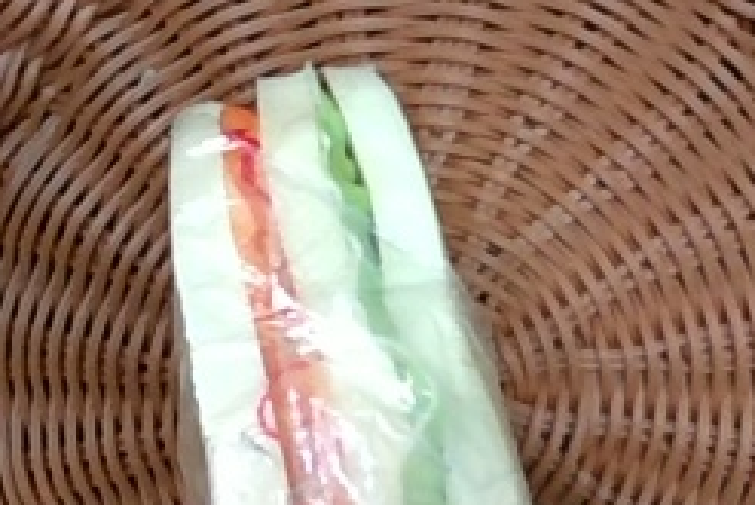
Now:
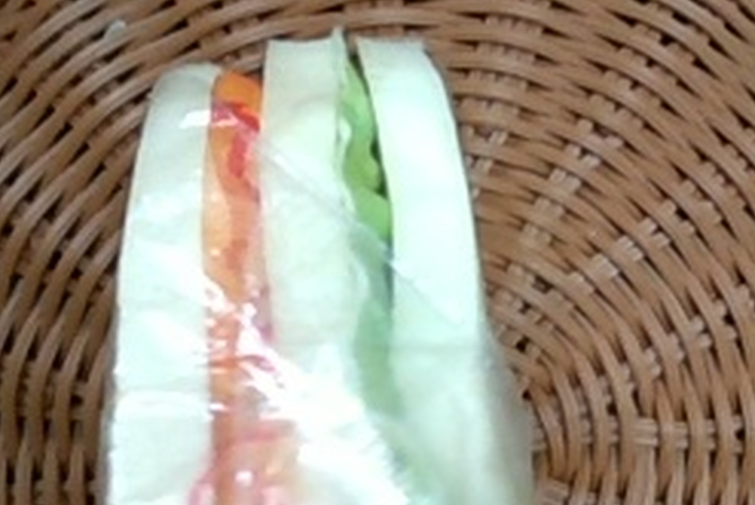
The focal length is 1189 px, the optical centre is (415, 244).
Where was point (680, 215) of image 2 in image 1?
[599, 184]
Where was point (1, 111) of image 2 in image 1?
[66, 148]
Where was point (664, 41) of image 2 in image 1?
[577, 46]
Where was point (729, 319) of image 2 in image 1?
[647, 264]
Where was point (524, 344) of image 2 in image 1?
[484, 296]
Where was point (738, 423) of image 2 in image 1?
[661, 347]
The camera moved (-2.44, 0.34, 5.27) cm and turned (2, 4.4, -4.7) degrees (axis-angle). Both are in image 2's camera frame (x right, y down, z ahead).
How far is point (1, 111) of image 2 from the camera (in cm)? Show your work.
In image 1: (66, 148)
Lens distortion: small
With the camera's turn undone = (66, 148) rotated by (-2, -4.4, 4.7) degrees = (-27, 155)
Disparity in y = 155 - 111 = 44 px
Pixels from centre = 155 - 244 = -89 px
Depth = (focal length * move down - pixels from centre * move ahead) / disparity = (1189 * 0.34 - (-89) * 5.27) / 44 = (404.26 - (-469.03)) / 44 = 873.29 / 44 = 19.8 cm
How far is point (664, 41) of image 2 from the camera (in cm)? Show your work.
In image 1: (577, 46)
Lens distortion: small
With the camera's turn undone = (577, 46) rotated by (-2, -4.4, 4.7) degrees = (498, 100)
Disparity in x = 498 - 664 = -166 px
Pixels from centre = 498 - 415 = 83 px
Depth = (focal length * move right - pixels from centre * move ahead) / disparity = (1189 * (-2.44) - 83 * 5.27) / (-166) = (-2901.16 - 437.41) / (-166) = -3338.57 / (-166) = 20.1 cm
